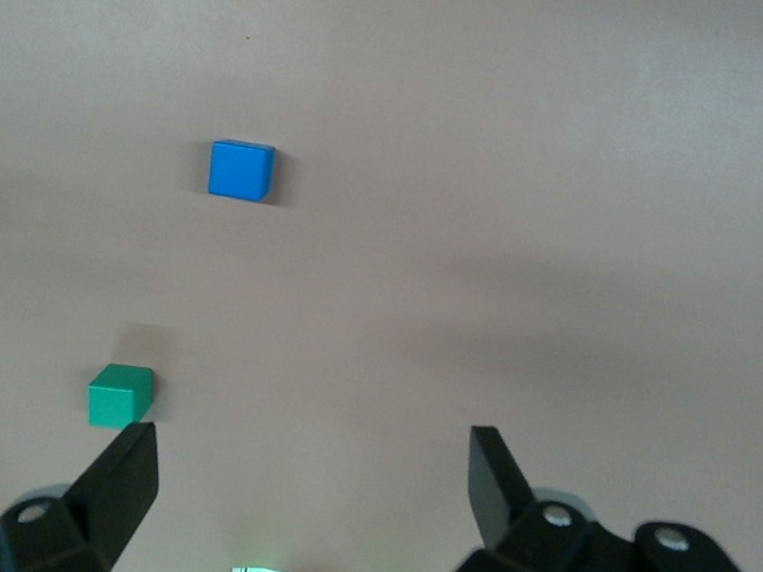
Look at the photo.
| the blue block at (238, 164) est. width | 5.5 cm |
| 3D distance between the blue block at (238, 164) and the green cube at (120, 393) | 27.7 cm |
